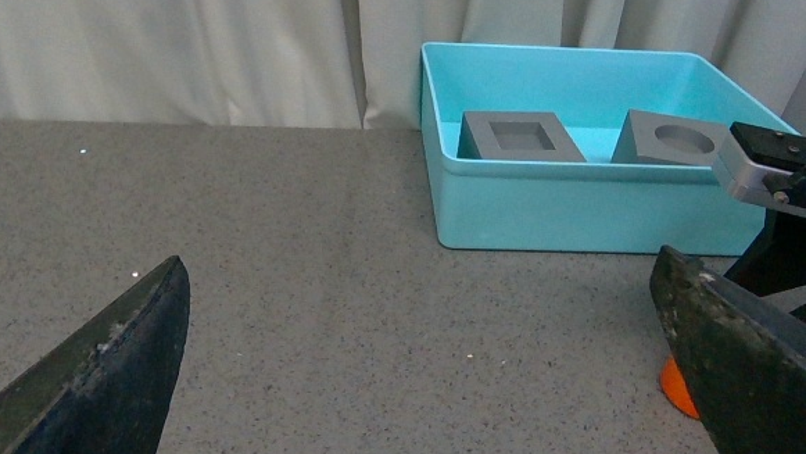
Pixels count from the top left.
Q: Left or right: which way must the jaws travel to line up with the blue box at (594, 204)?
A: Right
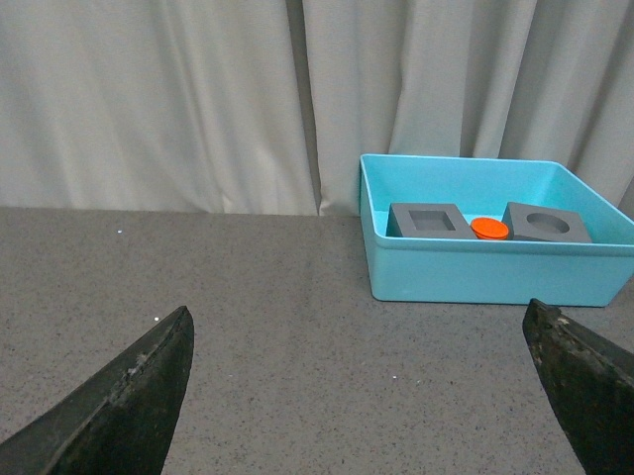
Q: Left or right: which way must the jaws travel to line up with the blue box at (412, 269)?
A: Right
